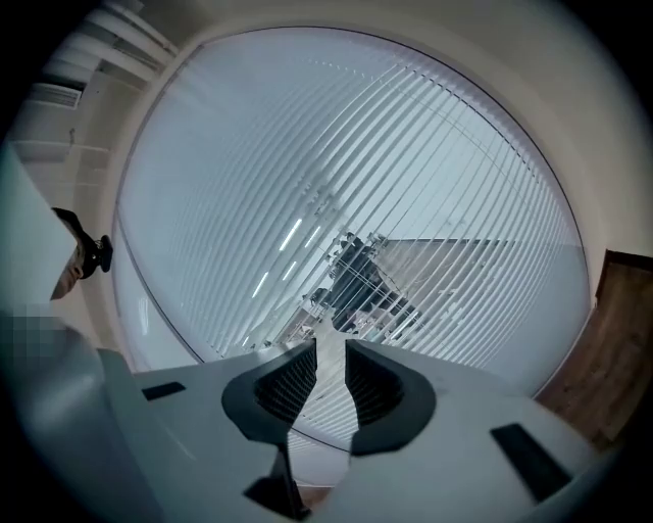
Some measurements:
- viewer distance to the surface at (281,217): 10.9 inches
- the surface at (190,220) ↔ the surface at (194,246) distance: 2.8 inches
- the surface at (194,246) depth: 12.6 inches
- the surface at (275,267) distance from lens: 11.6 inches
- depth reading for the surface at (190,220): 12.3 inches
